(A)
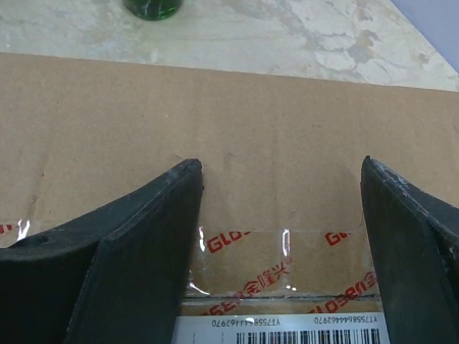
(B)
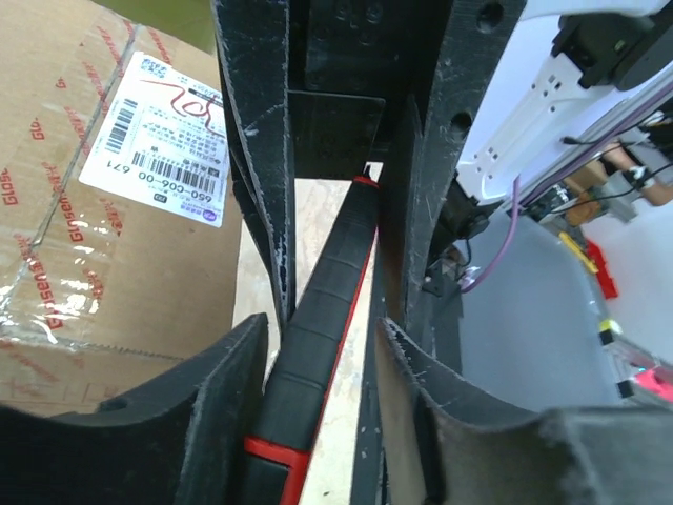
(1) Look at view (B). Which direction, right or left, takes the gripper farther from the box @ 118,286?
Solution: Right.
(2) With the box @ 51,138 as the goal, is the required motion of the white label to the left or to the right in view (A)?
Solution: Left.
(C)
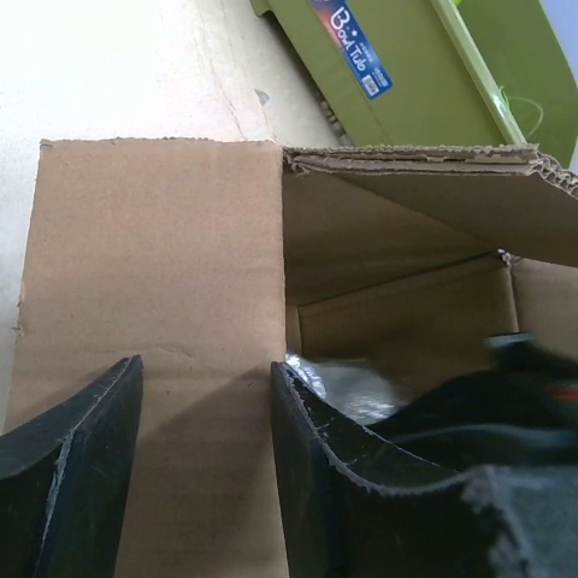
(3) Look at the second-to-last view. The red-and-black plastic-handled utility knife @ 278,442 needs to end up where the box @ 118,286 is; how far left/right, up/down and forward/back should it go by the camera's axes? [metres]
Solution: Left: 0.087 metres, up: 0.030 metres, forward: 0.088 metres.
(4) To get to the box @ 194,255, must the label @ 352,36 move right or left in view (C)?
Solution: Left.
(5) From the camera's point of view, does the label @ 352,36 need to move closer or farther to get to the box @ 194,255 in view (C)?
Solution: Closer.
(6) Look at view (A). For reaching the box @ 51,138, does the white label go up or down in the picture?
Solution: Up.
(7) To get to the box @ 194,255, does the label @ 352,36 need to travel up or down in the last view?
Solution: Down.
